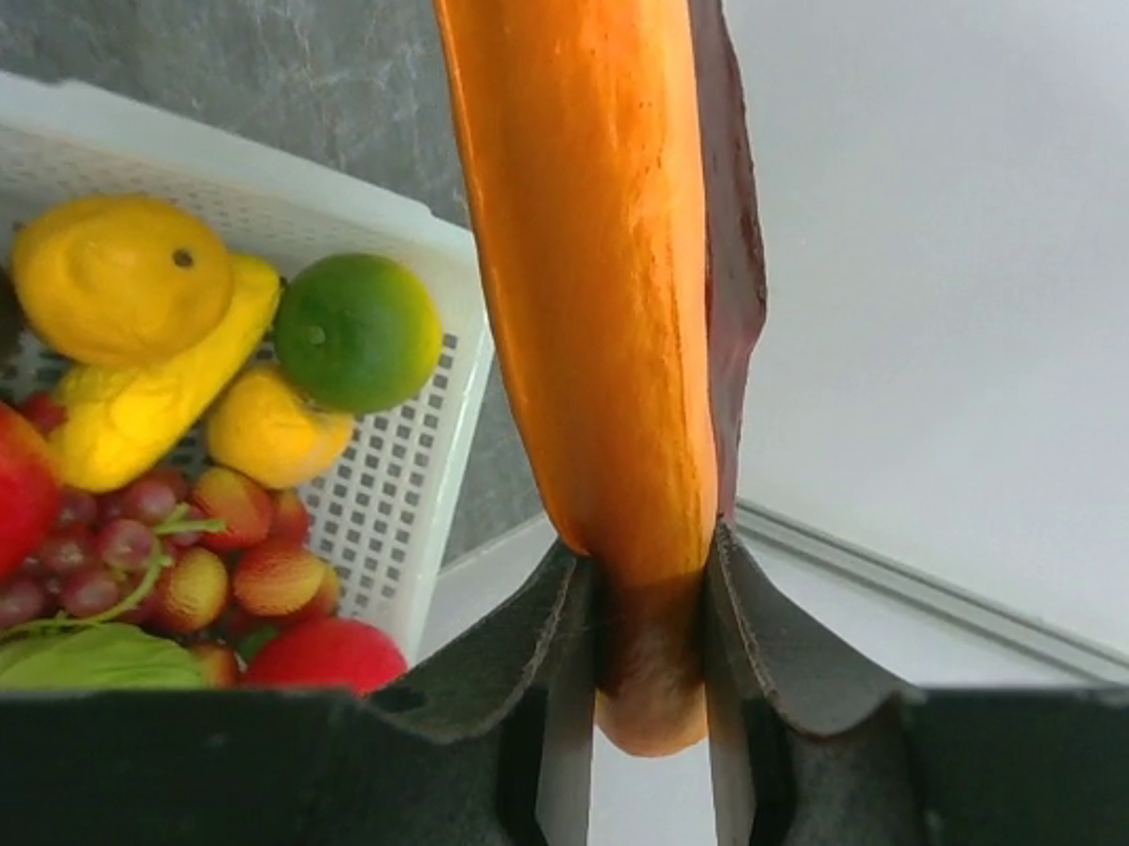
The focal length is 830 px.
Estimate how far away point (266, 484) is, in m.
0.39
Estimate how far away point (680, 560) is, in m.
0.13
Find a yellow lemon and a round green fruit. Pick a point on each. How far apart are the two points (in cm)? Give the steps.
Yellow lemon: pixel (121, 279), depth ≈ 27.0 cm
Round green fruit: pixel (359, 332), depth ≈ 36.0 cm
Difference across the image ≈ 4.7 cm
Depth difference = 36.0 − 27.0 = 9.0 cm
Straight-line distance = √(difference across the image² + depth difference²) = √(4.7² + 9.0²) = 10.2 cm
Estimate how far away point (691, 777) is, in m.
0.51
